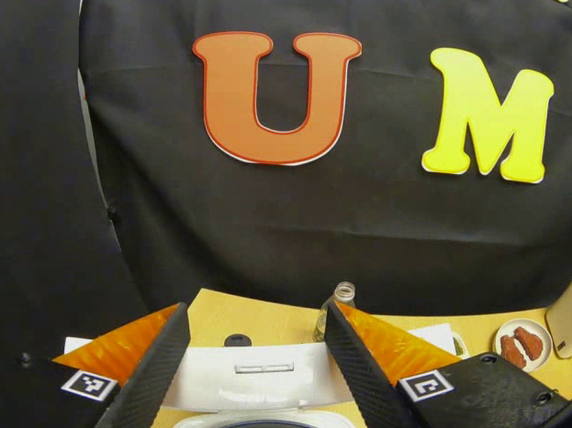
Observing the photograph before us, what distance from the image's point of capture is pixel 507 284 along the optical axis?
2.033ft

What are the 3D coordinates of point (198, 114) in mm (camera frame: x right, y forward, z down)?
(-168, 519, -219)

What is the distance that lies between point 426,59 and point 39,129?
74.8 cm

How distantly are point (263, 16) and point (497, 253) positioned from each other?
775 millimetres

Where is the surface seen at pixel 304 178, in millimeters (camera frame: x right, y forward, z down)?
(36, 556, -77)

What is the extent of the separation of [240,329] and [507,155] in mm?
677

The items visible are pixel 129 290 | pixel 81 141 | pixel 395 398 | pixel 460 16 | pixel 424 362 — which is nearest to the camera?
pixel 395 398

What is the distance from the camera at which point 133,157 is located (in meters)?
0.559

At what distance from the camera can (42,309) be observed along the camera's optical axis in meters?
0.451

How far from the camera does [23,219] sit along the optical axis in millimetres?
397

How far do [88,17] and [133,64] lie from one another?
0.197 m

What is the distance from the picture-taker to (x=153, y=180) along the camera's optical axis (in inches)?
23.05

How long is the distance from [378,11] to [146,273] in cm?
88.4

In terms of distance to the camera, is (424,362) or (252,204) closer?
(424,362)

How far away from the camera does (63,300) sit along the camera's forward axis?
504 mm

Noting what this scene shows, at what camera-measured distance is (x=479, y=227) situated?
1.810 feet

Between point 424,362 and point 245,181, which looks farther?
point 245,181

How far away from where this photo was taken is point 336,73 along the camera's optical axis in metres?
0.460

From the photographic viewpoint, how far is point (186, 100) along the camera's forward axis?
1.657 feet

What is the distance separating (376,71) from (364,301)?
57.1 centimetres

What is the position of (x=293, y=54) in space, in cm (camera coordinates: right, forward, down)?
(1.8, 45.0, -32.1)

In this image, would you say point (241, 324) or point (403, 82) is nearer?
point (403, 82)

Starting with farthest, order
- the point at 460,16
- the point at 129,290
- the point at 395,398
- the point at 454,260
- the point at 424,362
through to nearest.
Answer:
the point at 129,290, the point at 454,260, the point at 460,16, the point at 424,362, the point at 395,398
